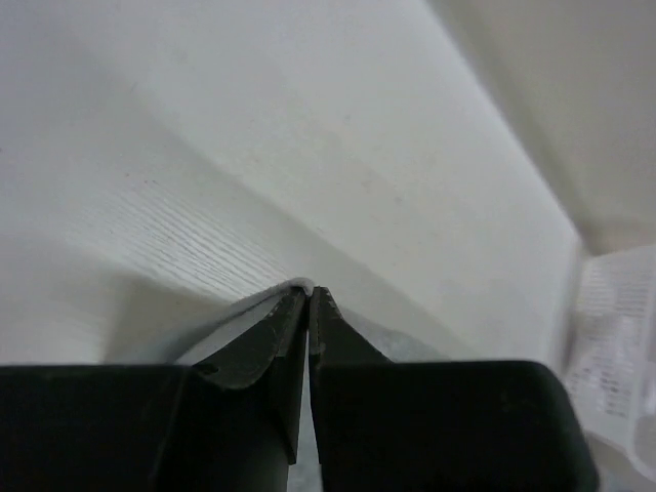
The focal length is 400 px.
Pick the nearer of point (x=482, y=313) and point (x=623, y=179).

point (x=482, y=313)

What's nearer the camera in this picture, point (x=199, y=293) or point (x=540, y=188)?

point (x=199, y=293)

Which lies at the greater depth: point (x=272, y=64) or point (x=498, y=341)?

point (x=498, y=341)

How far from the camera would you say point (x=340, y=50) is, in centimeters? Roughly is fine.

34 cm

I need the actual distance from point (x=199, y=293) to point (x=623, y=179), not the on-screen one. Answer in centimeters. Roughly is fine.

60 cm

